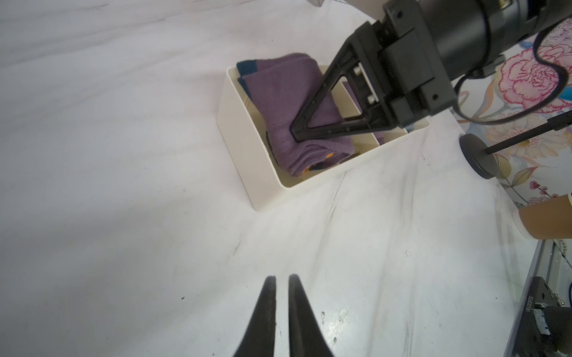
<question>Guess how far the spot at pixel (479, 321) is from the lens. Round it. Answer in a sentence.</question>
<answer>The spot at pixel (479, 321) sits 0.29 m from the camera.</answer>
<question>Do you think the spot at pixel (391, 56) or the spot at pixel (127, 250) is closer to the camera? Answer in a sentence.</question>
<answer>Looking at the spot at pixel (391, 56) and the spot at pixel (127, 250), what sits nearer the lens is the spot at pixel (391, 56).</answer>
<question>Pick the farther one: the spot at pixel (503, 182) or the spot at pixel (222, 114). Answer in a sentence.</question>
<answer>Comparing how far the spot at pixel (503, 182) and the spot at pixel (222, 114) are from the camera, the farther is the spot at pixel (503, 182).</answer>
<question>What's the camera depth reading for the spot at pixel (439, 310)? Round it. Answer in a sentence.</question>
<answer>From where the picture was taken, the spot at pixel (439, 310) is about 0.27 m away.</answer>
